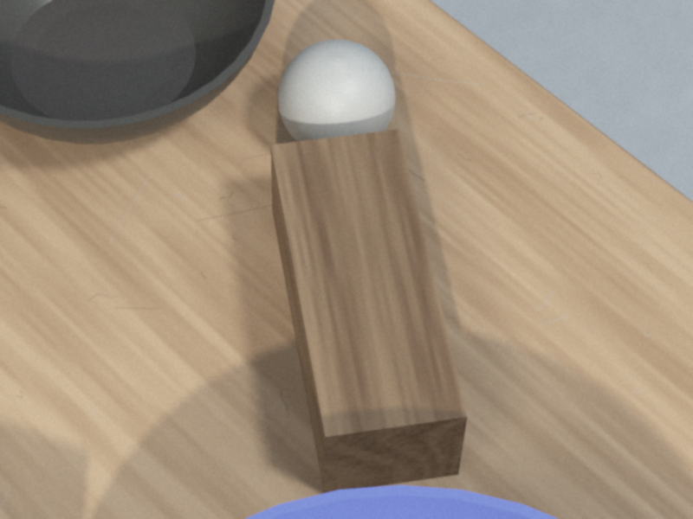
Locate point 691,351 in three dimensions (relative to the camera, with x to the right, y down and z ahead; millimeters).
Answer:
(112, 30, 598)

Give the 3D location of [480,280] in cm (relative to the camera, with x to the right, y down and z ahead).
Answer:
(4.4, 0.7, 61.2)

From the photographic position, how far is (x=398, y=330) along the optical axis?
557 millimetres

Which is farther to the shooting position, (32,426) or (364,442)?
(32,426)

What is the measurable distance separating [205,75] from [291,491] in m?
0.160

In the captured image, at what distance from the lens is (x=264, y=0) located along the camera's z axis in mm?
627

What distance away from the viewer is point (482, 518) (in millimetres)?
496

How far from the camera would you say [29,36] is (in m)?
0.661

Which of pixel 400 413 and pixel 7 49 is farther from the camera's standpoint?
pixel 7 49

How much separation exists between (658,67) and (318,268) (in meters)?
1.123

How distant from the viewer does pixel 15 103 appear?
63.8cm

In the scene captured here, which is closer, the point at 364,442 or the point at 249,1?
the point at 364,442

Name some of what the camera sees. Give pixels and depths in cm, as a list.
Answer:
- block [365,312]: 56.1 cm

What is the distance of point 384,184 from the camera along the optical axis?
1.928 ft

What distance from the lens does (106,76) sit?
2.140 feet

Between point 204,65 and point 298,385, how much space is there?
130 millimetres

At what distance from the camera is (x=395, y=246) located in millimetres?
574

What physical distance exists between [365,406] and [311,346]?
0.026 meters
